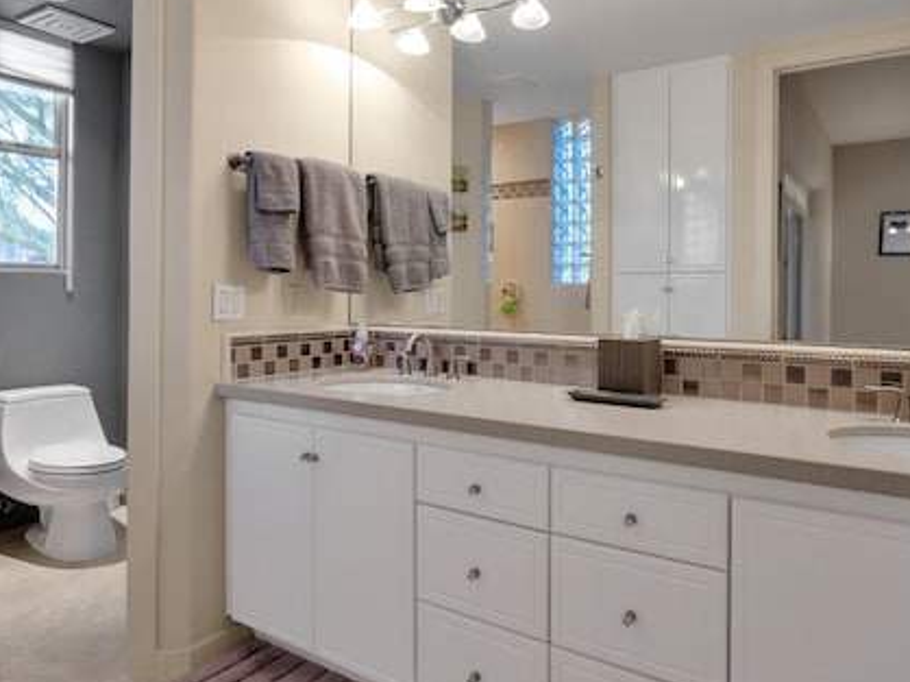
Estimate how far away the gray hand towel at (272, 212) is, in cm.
191.4
